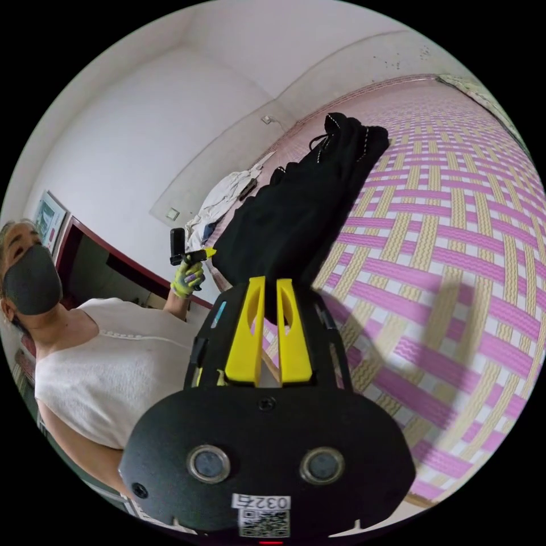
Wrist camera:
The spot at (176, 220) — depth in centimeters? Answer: 122.8
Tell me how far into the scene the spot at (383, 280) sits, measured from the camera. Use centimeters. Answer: 11.3
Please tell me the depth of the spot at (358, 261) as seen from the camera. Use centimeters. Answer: 14.0
